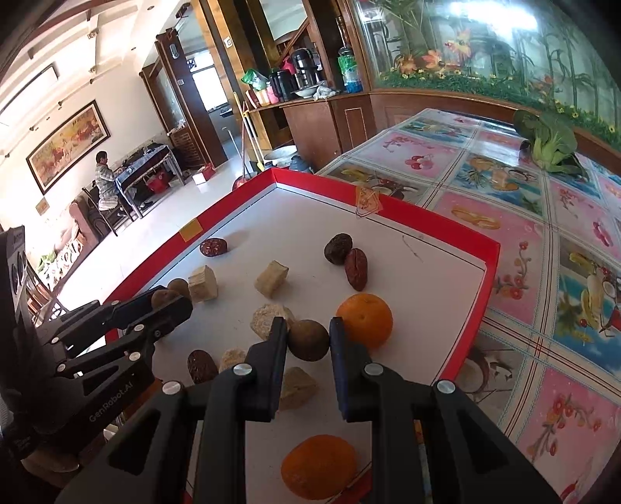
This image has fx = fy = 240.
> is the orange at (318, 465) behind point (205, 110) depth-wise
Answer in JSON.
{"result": false}
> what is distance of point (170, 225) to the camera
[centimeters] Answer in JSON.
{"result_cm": 221.0}
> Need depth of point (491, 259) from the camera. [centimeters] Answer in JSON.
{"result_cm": 13.4}
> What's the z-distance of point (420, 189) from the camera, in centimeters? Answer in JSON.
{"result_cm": 24.3}
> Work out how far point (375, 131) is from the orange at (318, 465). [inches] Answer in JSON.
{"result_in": 60.1}
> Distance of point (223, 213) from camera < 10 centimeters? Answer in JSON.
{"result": false}
